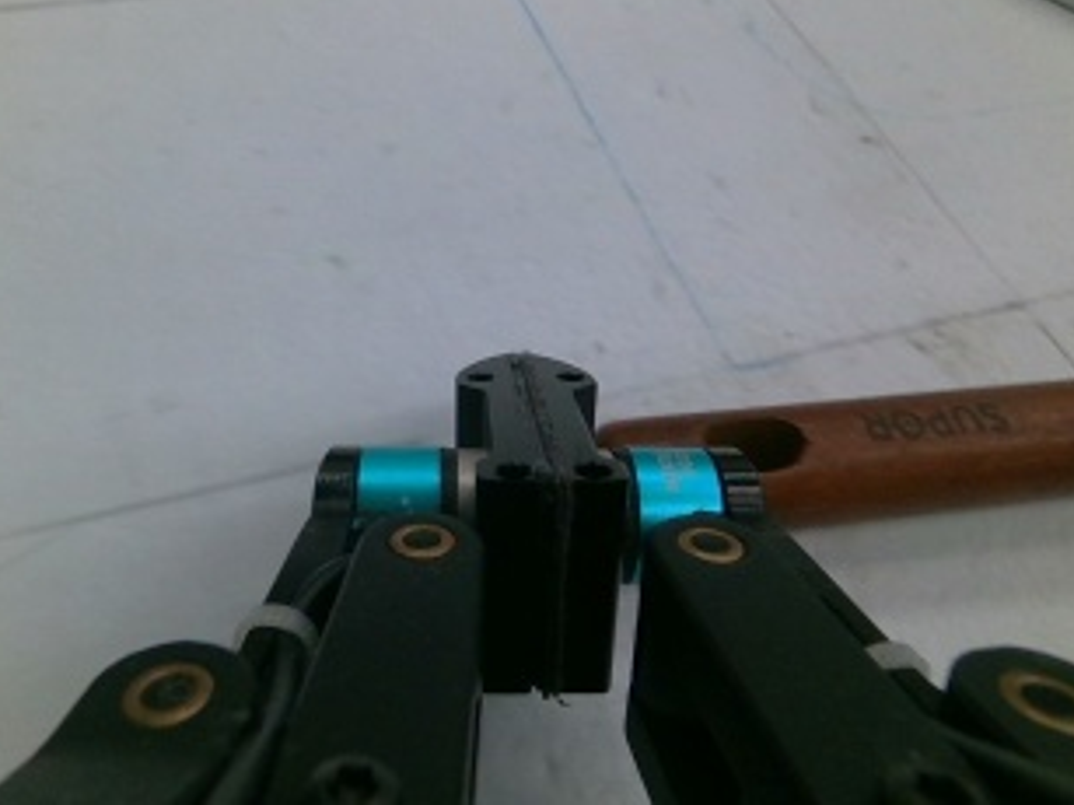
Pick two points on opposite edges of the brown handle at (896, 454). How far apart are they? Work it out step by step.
Real size ≈ 1.7 cm
Edges: (891, 396), (901, 511)
Size in the image = √((901 - 891)² + (511 - 396)²) = 115 px
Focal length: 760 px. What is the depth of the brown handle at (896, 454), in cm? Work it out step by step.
Distance from the camera = focal length × real size / size in the image = 760 × 1.7 / 115 = 11.2 cm
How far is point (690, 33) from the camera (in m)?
0.186
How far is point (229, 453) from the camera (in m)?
0.120
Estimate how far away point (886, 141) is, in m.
0.170
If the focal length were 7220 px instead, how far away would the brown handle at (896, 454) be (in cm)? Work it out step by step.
Distance from the camera = focal length × real size / size in the image = 7220 × 1.7 / 115 = 106.7 cm
